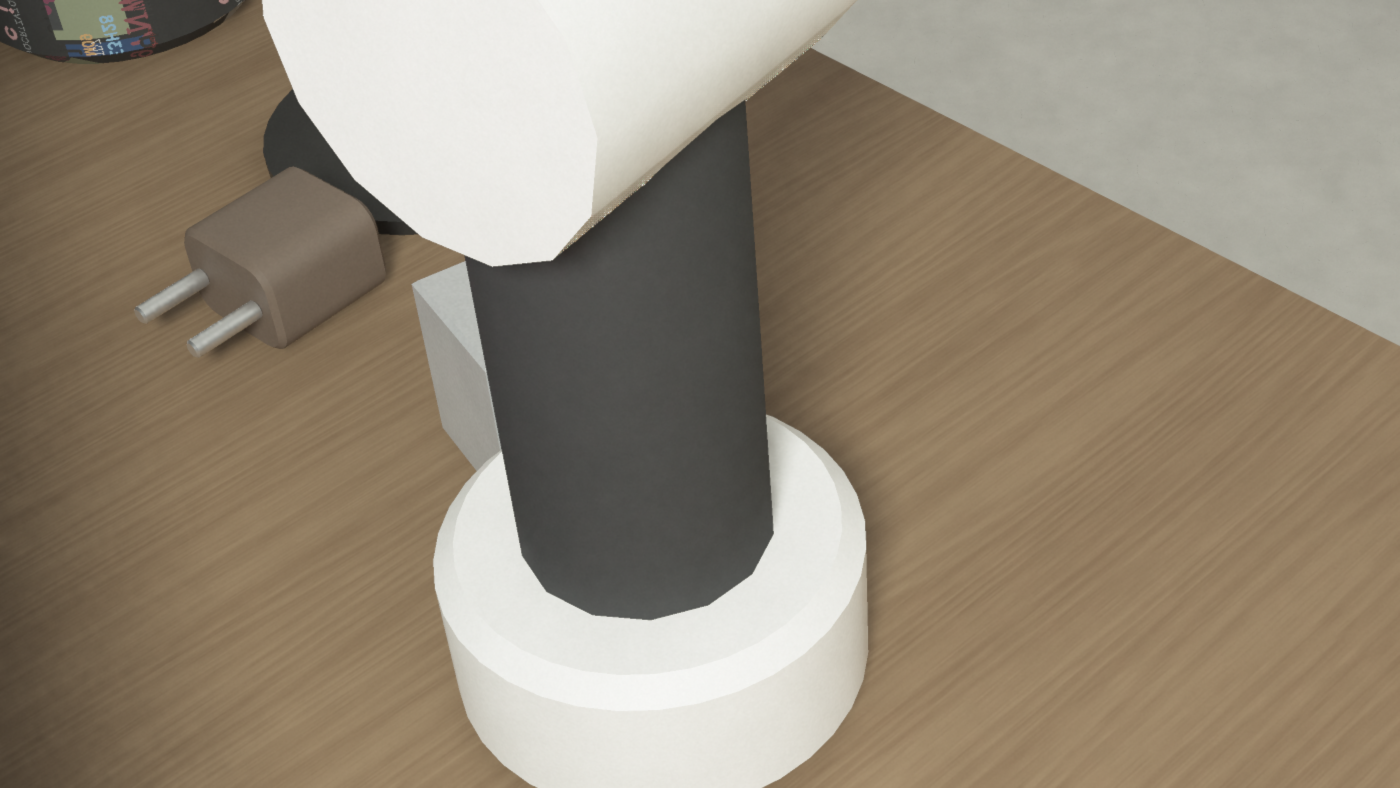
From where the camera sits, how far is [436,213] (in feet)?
0.850

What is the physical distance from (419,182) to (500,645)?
0.090 metres

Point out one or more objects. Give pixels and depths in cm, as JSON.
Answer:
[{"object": "plug", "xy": [277, 262], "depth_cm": 41.6}]

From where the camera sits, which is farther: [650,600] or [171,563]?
[171,563]

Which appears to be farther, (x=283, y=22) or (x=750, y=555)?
(x=750, y=555)

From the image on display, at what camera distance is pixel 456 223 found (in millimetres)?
258

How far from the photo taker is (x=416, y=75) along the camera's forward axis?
244 mm

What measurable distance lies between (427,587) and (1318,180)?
1.765 m

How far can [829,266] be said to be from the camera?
438 mm

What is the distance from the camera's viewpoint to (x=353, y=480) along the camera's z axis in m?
0.397

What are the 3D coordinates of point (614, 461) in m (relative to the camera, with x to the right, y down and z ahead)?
(-0.013, 0.010, 0.292)

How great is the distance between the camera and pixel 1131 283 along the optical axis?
1.398 ft

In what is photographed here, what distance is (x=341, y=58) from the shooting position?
0.252 metres

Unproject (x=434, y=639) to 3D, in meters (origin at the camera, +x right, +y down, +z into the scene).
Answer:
(-0.050, 0.046, 0.362)

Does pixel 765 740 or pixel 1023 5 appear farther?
pixel 1023 5

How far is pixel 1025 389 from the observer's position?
0.403 m

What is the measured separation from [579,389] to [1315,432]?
175 mm

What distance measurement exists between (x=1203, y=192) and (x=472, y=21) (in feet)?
6.025
